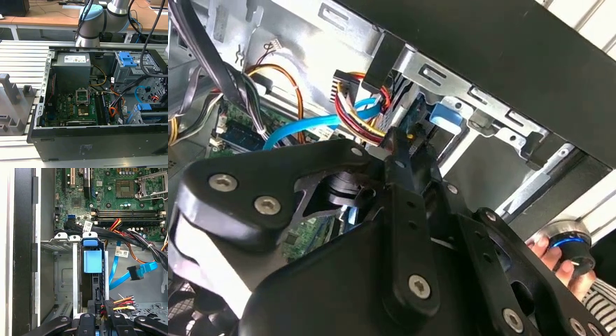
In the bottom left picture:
The difference in camera distance, the disk at x=96, y=288 minus pixel x=90, y=307, is 2.5 cm.
Looking at pixel x=29, y=193 and pixel x=146, y=295, the camera sits closer to pixel x=29, y=193.
The photo places pixel x=65, y=262 at a depth of 32.0 cm.
